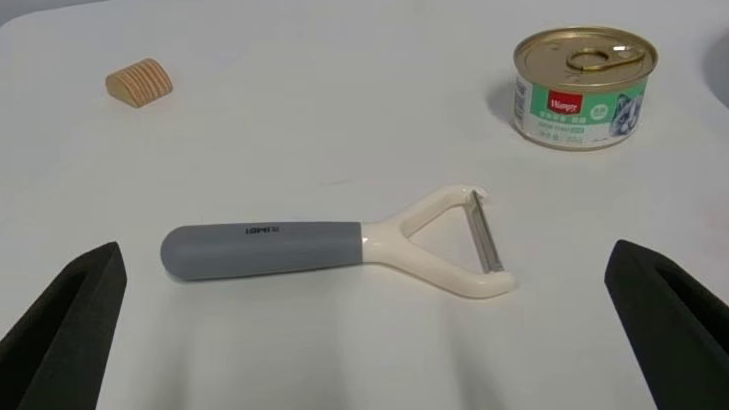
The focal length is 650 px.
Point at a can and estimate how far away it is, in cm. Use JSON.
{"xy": [584, 66], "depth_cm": 30.8}
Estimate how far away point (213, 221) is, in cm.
31.2
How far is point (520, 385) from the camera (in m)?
0.220
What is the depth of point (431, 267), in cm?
26.0
